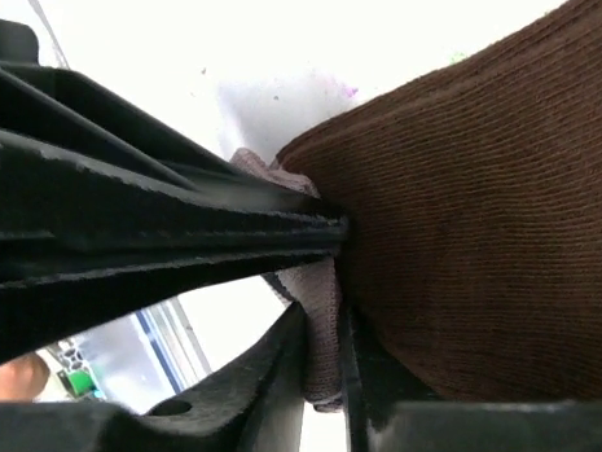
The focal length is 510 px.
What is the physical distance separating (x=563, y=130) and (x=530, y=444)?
59mm

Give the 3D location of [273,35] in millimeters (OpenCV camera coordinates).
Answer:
(-6, -47, 129)

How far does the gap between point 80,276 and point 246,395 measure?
0.113ft

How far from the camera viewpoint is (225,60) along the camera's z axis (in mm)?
150

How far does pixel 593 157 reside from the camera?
7.4 cm

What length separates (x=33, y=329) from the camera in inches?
3.36

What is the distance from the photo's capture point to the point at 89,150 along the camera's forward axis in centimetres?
10.7

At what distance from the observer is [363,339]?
0.11 metres

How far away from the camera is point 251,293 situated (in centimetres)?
20.3

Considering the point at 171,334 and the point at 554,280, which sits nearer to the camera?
the point at 554,280

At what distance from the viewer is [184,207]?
0.10 meters

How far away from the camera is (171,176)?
0.11 m

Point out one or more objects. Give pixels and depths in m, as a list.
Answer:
- socks (527,228): 0.089 m
- pale pinkish cuff (323,332): 0.131 m

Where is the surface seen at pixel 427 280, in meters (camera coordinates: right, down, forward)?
(0.029, 0.013, 0.115)

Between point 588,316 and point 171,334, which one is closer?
point 588,316

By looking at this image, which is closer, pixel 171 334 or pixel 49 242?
pixel 49 242

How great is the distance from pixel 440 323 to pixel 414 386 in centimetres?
3.6

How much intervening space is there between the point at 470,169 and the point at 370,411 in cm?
4.9
